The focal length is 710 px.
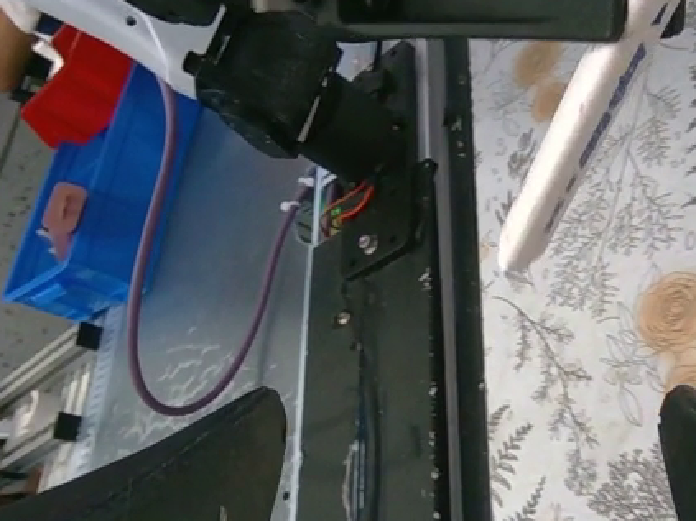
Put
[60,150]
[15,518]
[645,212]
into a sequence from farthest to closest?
[60,150] > [645,212] > [15,518]

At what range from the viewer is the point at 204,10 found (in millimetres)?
324

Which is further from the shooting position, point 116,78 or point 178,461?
point 116,78

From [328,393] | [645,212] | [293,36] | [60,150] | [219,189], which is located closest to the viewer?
[645,212]

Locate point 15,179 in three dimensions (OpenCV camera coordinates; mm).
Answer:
(-1015, -243, 2448)

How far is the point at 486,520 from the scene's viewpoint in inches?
13.67

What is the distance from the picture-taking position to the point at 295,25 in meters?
0.45

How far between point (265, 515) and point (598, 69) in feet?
0.37

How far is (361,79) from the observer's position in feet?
1.98

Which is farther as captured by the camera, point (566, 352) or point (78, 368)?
point (78, 368)

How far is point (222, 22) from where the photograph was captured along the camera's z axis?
441 millimetres

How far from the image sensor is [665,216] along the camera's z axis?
0.33 meters

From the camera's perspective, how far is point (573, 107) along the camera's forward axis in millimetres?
153

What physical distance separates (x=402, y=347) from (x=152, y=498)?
1.170 ft

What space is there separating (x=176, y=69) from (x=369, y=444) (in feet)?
0.81

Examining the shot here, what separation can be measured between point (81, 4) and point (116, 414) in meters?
0.43

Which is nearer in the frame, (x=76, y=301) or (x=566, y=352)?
(x=566, y=352)

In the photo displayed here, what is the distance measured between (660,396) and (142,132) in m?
0.67

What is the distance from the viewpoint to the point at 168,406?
0.62 m

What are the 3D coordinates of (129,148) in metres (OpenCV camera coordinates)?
(-0.227, -0.117, 0.820)

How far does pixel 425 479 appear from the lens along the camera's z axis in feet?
1.27

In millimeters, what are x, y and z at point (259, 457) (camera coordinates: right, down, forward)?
(-16, 36, 133)

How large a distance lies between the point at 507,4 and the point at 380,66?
44.6 centimetres
